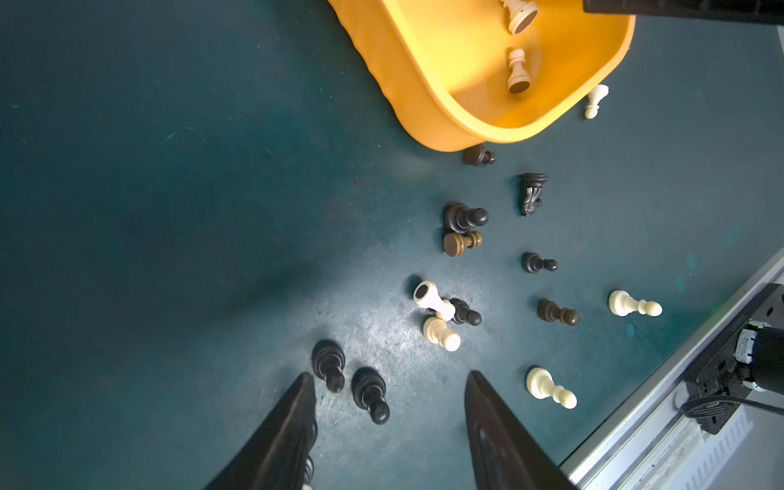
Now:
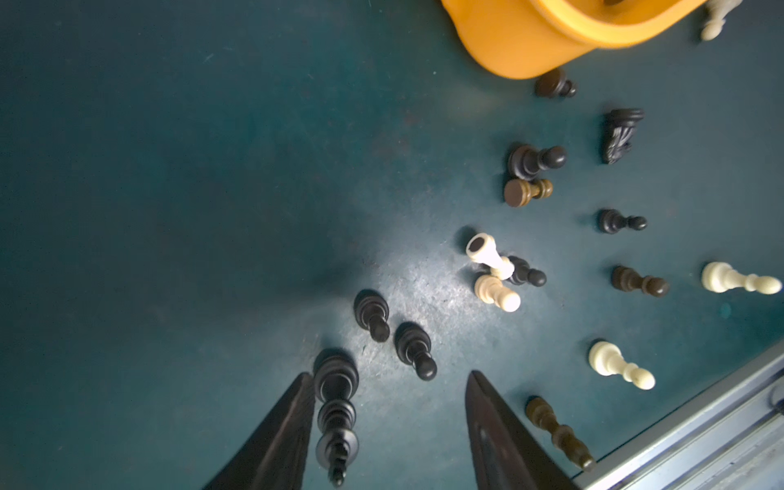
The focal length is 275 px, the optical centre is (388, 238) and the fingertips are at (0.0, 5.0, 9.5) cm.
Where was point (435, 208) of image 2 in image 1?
[384, 260]
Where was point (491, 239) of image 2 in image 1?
[434, 286]
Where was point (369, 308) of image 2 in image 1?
[326, 358]
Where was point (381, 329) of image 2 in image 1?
[336, 379]
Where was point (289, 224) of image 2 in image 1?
[247, 284]
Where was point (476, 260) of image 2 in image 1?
[422, 306]
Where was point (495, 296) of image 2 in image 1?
[439, 337]
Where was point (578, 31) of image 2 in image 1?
[478, 132]
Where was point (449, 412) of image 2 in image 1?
[406, 451]
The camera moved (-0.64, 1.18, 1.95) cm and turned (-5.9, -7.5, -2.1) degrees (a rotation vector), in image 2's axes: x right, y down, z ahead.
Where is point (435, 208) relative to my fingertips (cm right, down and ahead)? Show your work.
In image 1: (384, 260)
Lens distortion: small, but non-square pixels can throw off triangulation
Depth by eye ~ 15.9 cm
Right of the camera = (x - centre x) * depth / focal length = (435 - 388) * 15.9 / 275 = 2.7 cm
Down from the camera = (y - centre y) * depth / focal length = (208 - 238) * 15.9 / 275 = -1.7 cm
From the fingertips = (right, down, depth) - fingertips = (2.7, -1.7, 15.9) - (0.0, 5.0, 9.5) = (2.7, -6.7, 6.4) cm
Is that point where the fingertips would close? no
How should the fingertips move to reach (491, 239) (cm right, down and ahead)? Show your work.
In image 1: (434, 286)
Lens distortion: small, but non-square pixels can throw off triangulation
Depth by eye ~ 15.4 cm
Right of the camera = (x - centre x) * depth / focal length = (491 - 388) * 15.4 / 275 = 5.8 cm
Down from the camera = (y - centre y) * depth / focal length = (239 - 238) * 15.4 / 275 = 0.1 cm
From the fingertips = (right, down, depth) - fingertips = (5.8, 0.1, 15.4) - (0.0, 5.0, 9.5) = (5.8, -4.9, 5.9) cm
Is that point where the fingertips would close? no
